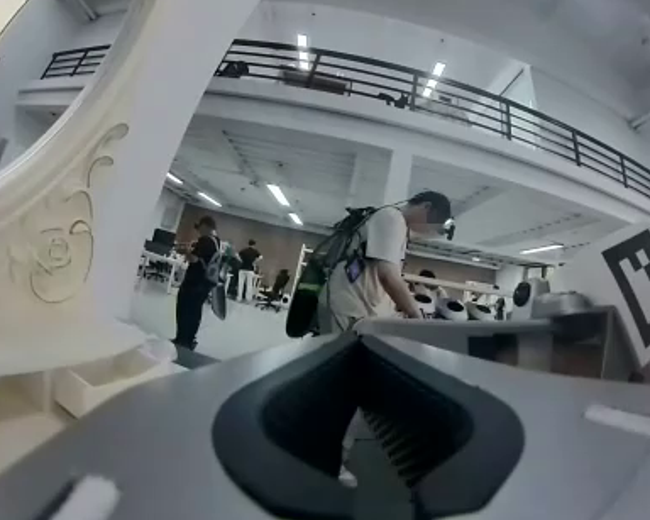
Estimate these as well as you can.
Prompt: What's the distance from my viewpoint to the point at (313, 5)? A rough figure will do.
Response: 3.1 meters

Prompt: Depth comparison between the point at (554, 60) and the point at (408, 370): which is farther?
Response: The point at (554, 60)

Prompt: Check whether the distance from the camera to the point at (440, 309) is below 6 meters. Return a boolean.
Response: True

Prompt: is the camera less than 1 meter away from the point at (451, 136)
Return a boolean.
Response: False

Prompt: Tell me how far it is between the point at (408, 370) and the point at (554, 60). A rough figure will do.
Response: 5.5 meters

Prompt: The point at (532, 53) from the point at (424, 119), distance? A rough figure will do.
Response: 2.9 meters

